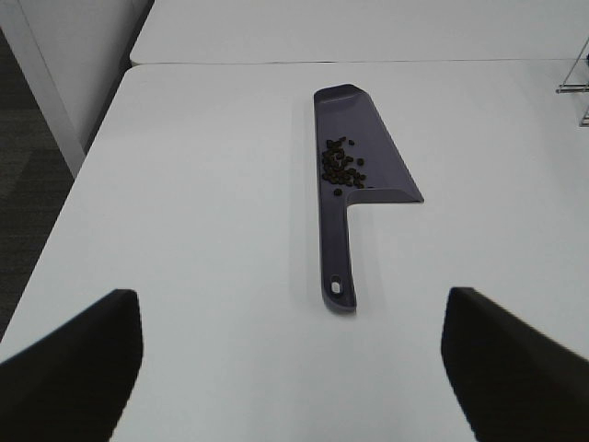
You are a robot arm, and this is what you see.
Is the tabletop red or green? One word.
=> White
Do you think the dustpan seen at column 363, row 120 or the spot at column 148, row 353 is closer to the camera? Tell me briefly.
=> The spot at column 148, row 353.
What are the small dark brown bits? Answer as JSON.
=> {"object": "coffee beans"}
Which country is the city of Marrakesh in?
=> Morocco
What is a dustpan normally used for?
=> It is used to collect dirt and debris swept up from a surface.
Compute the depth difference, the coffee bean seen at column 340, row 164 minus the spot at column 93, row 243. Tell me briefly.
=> By about 7.9 cm.
